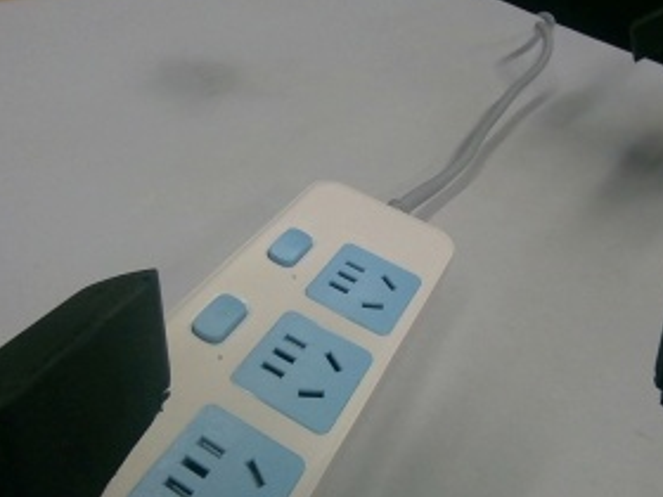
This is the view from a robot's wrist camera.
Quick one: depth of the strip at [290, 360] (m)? approx. 0.167 meters
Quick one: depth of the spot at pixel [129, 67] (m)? approx. 0.340 meters
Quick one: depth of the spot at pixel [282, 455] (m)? approx. 0.143 meters
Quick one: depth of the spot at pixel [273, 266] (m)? approx. 0.195 meters
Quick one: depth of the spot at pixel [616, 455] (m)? approx. 0.188 meters
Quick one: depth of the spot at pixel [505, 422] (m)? approx. 0.193 meters
